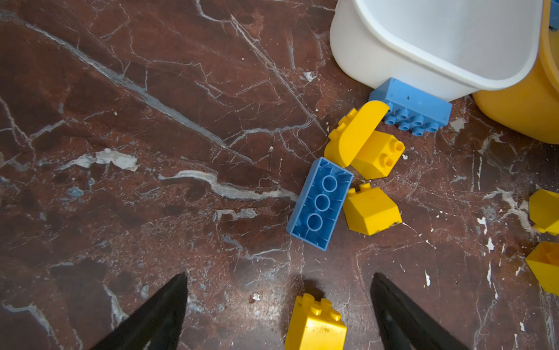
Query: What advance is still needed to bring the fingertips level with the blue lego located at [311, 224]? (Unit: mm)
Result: about 67 millimeters
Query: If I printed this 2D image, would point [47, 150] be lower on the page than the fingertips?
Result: no
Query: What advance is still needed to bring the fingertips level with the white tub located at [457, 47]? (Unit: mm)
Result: about 186 millimeters
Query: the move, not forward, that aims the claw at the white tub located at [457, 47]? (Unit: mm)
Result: right by 199 millimeters / up by 107 millimeters
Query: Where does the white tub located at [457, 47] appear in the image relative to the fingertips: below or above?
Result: above
